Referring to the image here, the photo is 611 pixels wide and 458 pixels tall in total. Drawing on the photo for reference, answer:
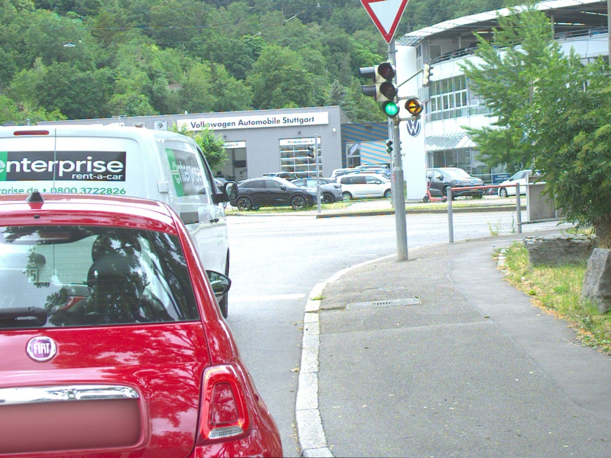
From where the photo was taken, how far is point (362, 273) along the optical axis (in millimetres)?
18843

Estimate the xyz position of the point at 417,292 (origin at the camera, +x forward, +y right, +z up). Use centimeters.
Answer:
(1460, 125, -70)

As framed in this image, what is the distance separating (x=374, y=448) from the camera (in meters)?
7.18

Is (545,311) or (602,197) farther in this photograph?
(602,197)

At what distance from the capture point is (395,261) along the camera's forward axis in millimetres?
20497

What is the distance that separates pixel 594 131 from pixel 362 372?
956 cm

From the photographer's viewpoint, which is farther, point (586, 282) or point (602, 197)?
point (602, 197)

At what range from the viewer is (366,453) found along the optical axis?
7110 mm

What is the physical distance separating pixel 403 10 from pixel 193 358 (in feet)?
51.9

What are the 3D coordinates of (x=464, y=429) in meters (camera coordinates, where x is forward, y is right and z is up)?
(7.62, 0.92, -1.16)

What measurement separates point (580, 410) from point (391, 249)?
15688 mm

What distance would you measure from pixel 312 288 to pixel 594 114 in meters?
4.70

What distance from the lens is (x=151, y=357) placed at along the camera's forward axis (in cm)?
426

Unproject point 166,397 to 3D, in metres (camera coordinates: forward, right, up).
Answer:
(4.12, -0.44, -0.53)

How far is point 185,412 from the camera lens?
4.11m

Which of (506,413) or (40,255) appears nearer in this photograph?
(40,255)

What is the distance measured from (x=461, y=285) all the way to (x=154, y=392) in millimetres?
11271

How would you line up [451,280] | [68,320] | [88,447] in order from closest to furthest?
1. [88,447]
2. [68,320]
3. [451,280]

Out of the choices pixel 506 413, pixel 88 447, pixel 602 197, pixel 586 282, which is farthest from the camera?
pixel 602 197

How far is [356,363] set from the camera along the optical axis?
10232mm

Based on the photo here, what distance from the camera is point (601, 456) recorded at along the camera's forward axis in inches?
265

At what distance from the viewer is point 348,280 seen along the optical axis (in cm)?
1800

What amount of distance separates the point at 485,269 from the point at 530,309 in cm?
466
